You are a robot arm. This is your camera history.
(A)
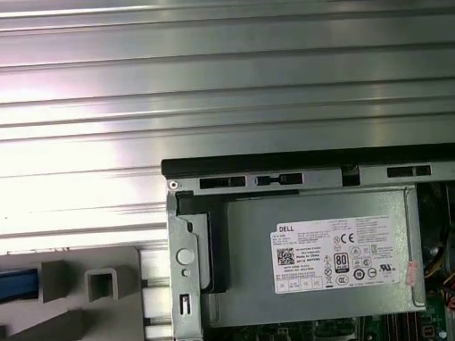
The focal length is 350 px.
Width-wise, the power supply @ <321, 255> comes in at 8.0 centimeters.
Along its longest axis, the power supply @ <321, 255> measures 11.8 centimeters.
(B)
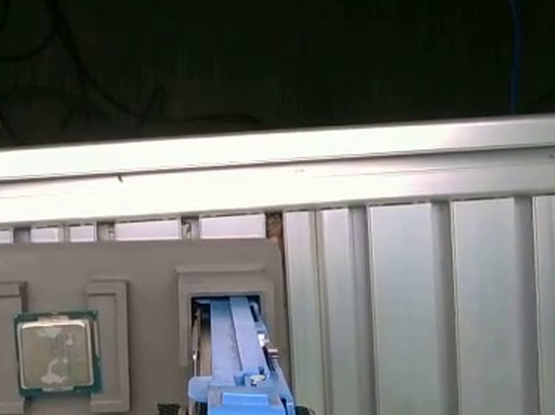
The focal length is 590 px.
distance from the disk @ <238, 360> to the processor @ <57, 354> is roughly 12.0 centimeters
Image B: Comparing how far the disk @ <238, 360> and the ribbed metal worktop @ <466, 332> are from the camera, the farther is the ribbed metal worktop.
